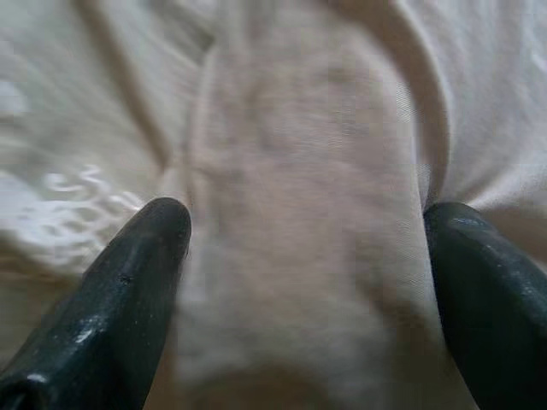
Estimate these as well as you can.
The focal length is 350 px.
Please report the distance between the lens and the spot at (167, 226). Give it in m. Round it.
about 0.08 m

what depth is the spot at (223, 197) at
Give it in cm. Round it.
about 10 cm

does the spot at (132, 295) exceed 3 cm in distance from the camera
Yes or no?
yes

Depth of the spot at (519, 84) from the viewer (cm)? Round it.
about 9 cm

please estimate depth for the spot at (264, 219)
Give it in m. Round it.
about 0.09 m

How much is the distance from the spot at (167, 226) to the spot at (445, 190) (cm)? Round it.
about 7 cm

